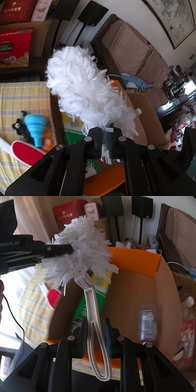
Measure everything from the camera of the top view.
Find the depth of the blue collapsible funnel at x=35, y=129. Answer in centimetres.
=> Approximately 16.7 cm.
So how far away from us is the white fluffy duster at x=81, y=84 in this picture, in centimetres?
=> Approximately 12.6 cm.
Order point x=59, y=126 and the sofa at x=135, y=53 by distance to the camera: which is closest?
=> Point x=59, y=126.
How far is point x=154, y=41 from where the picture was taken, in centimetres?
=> Approximately 99.8 cm.
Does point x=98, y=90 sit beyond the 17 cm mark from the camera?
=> Nope.
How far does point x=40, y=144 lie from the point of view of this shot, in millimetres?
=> Approximately 171 mm.
